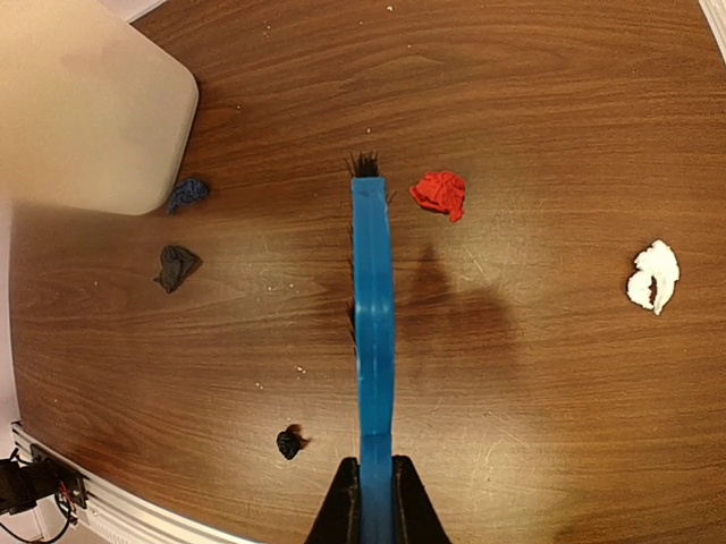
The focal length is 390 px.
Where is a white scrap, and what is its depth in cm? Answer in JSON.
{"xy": [656, 263], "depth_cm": 23.1}
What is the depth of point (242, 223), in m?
0.348
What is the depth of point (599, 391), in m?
0.250
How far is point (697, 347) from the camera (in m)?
0.226
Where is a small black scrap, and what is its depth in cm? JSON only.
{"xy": [290, 441], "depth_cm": 31.4}
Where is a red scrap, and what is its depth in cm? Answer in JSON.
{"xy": [439, 192], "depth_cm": 26.8}
